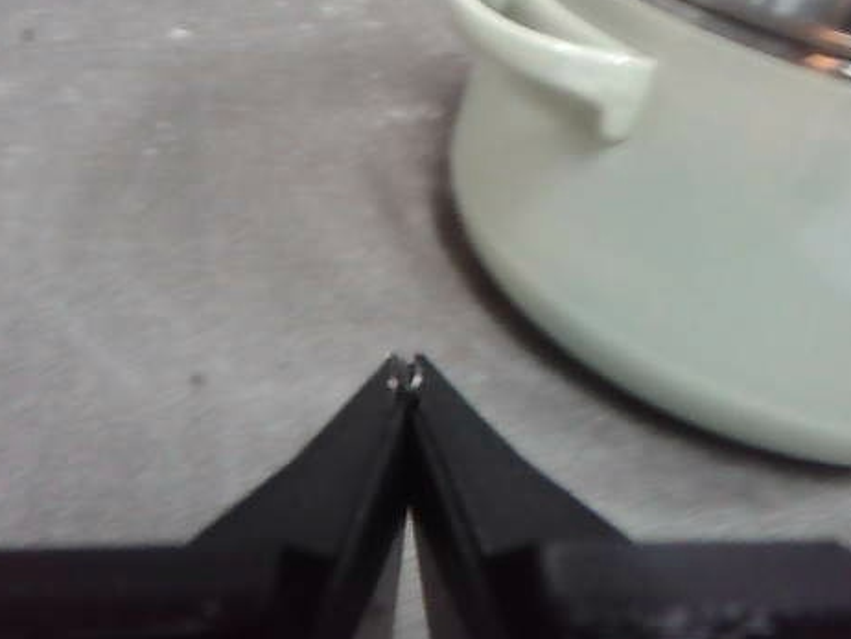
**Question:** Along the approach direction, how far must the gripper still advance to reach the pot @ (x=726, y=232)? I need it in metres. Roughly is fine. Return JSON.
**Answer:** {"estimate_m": 0.10}

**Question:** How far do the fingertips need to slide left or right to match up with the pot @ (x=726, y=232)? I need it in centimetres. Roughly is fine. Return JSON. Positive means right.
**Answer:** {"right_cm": 9}

